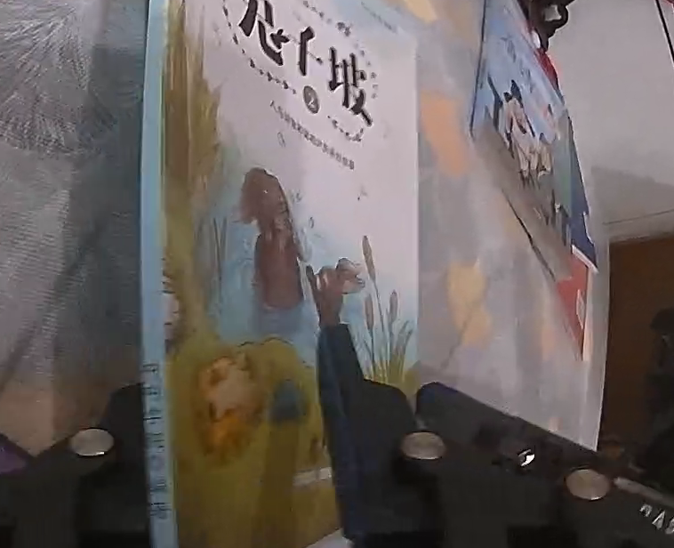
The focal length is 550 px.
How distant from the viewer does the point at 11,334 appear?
96 mm

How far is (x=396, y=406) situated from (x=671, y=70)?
0.721 meters

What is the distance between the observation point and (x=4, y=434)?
0.298ft

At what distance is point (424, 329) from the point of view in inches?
9.16

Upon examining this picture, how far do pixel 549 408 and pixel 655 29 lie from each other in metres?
0.500

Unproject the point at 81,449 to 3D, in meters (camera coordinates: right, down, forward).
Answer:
(-0.040, 0.030, 0.080)

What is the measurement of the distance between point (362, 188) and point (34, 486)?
15.4cm

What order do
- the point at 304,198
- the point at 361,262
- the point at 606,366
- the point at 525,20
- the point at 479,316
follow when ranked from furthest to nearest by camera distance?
the point at 606,366, the point at 525,20, the point at 479,316, the point at 361,262, the point at 304,198

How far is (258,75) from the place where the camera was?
0.153 meters

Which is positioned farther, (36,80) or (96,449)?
(36,80)

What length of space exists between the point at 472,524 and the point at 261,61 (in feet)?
0.448

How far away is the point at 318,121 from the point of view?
0.179 metres

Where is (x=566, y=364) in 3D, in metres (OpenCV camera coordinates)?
(0.201, 0.082, 0.445)

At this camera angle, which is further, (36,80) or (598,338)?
(598,338)

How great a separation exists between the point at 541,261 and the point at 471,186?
13.9 cm

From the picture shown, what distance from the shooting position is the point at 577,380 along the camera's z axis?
48.3 centimetres

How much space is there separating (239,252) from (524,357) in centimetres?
26.6

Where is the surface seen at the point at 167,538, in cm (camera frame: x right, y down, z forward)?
(-2.4, 4.1, 7.4)

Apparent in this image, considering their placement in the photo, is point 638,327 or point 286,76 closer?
point 286,76

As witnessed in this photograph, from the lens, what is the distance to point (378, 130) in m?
0.216

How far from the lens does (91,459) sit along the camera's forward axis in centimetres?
7.8

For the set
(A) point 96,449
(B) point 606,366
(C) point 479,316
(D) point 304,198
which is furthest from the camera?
(B) point 606,366

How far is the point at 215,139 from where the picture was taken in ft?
0.427
